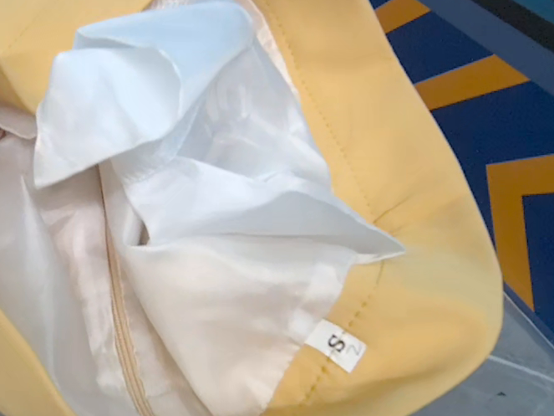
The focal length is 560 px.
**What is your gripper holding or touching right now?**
I can't see my gripper in this view, so I can't tell whether it is holding or touching anything.

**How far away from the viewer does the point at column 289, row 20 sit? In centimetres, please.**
~24.8 cm

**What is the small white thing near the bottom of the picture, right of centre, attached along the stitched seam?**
It is a small fabric size label.

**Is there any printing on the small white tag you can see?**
Yes, there is.

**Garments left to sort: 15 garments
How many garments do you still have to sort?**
15 garments

